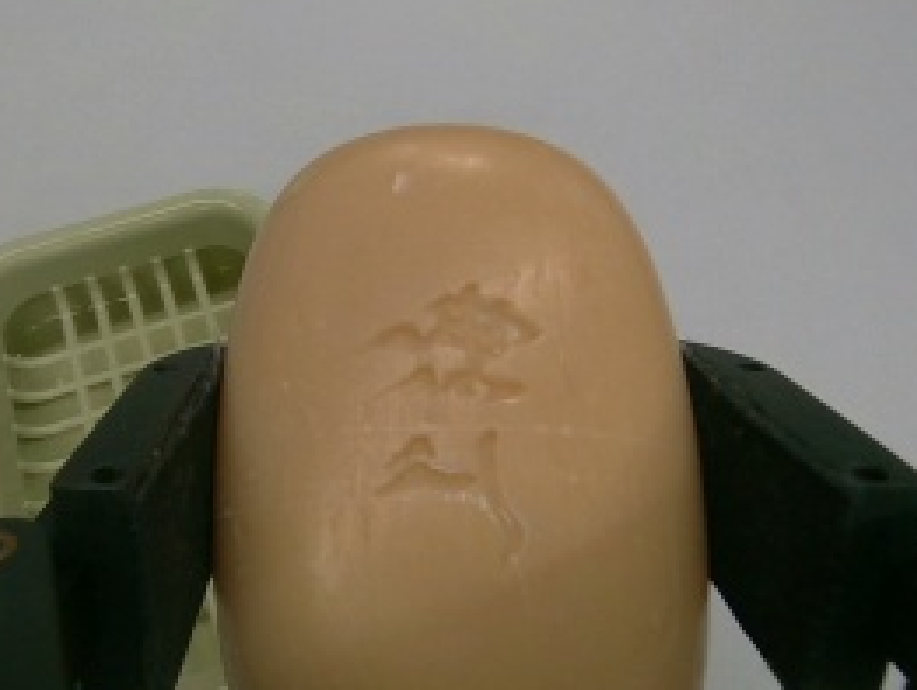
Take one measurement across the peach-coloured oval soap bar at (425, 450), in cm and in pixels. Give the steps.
True span ≈ 5.1 cm
Edges: (222, 450), (694, 450)
Apparent span = 694 − 222 = 472 px
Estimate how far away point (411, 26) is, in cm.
27.8
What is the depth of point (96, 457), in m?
0.072
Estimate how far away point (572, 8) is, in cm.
28.4
